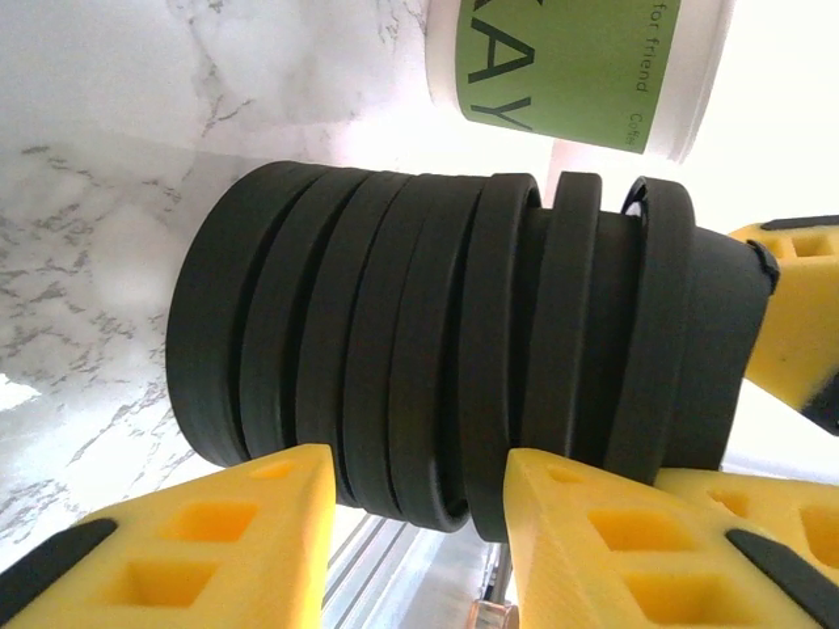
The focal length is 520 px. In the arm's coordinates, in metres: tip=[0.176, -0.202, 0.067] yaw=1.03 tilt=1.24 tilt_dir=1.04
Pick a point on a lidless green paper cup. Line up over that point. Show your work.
Lidless green paper cup: pixel (607, 72)
Going straight down, the gripper lands at: (309, 441)
Error right in the image ≈ 0.153 m
Error up in the image ≈ 0.057 m
Image right, in the arm's axes = (cos(yaw), sin(yaw)) = (cos(1.03), sin(1.03)) = (0.515, 0.857)
Image up, in the arm's axes = (-sin(yaw), cos(yaw)) = (-0.857, 0.515)
Move = error right × image right + error up × image up = 0.153 × (0.515, 0.857) + 0.057 × (-0.857, 0.515) = (0.030, 0.160) m
Goal = tip + move = (0.176, -0.202) + (0.030, 0.160) = (0.206, -0.042) m
Length of the move = √(0.030² + 0.160²) = 0.163 m
Lined up to begin with (within 0.02 m)? 0.163 ≥ 0.02, so no
